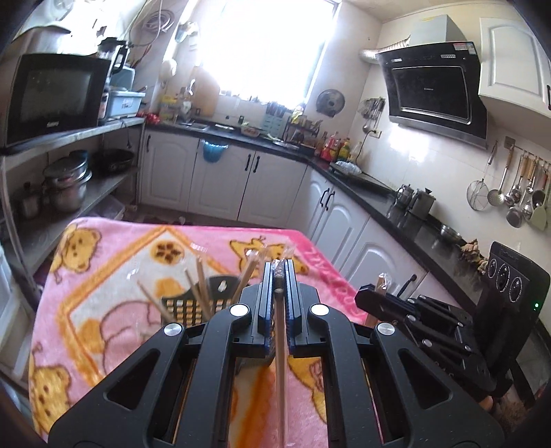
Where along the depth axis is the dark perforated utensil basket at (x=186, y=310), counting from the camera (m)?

About 0.262 m.

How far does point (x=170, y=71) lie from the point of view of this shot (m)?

Roughly 1.275 m from the viewpoint.

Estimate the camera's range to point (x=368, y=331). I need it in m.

About 0.071 m.

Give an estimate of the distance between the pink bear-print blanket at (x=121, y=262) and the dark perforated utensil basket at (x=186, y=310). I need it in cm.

It's about 26.7 cm.

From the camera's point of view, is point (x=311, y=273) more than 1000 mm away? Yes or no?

No.

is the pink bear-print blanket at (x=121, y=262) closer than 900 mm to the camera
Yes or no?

Yes.

